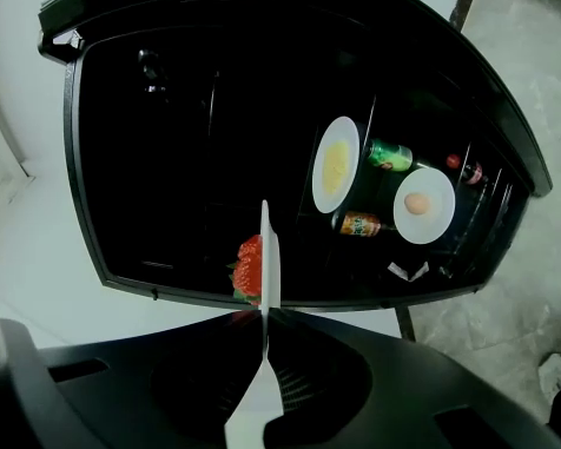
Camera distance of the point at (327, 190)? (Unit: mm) about 286 millimetres
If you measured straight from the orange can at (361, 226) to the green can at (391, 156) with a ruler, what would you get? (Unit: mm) about 181 millimetres
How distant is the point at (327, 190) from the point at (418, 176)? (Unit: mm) about 223 millimetres
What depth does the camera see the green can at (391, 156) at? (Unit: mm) about 336 millimetres
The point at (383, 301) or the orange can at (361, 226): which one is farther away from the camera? the orange can at (361, 226)
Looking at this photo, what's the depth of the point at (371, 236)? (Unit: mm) about 445 millimetres
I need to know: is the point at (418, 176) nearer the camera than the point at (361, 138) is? no
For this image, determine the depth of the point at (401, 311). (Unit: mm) about 719 millimetres
